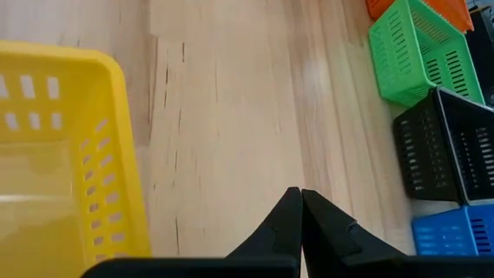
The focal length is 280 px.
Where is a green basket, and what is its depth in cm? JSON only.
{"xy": [402, 31], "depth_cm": 28.4}
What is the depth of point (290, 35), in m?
0.253
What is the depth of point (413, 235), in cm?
28.5
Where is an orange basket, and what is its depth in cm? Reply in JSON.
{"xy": [457, 16], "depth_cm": 36.3}
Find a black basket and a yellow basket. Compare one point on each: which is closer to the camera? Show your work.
Black basket: at (454, 162), depth ≈ 24.9 cm
Yellow basket: at (74, 218), depth ≈ 13.0 cm
Depths: 13.0 < 24.9
Closer to the camera: yellow basket
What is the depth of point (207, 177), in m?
0.175
